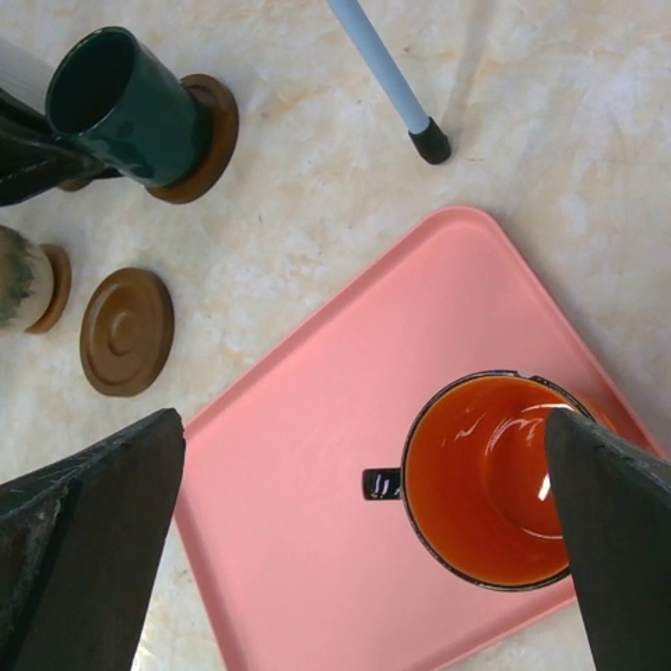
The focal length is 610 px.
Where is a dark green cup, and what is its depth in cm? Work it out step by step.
Position in the image: (120, 105)
Opposite edges: (90, 153), (169, 70)
Apparent span = √((169 − 90)² + (153 − 70)²) = 115 px
True span ≈ 8.3 cm
Distance = focal length × true span ÷ apparent span = 610 × 8.3 ÷ 115 = 44.0 cm
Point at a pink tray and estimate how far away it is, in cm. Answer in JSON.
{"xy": [332, 594], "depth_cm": 37.4}
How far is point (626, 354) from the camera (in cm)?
30.8
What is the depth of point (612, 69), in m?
0.333
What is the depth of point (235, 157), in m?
0.478
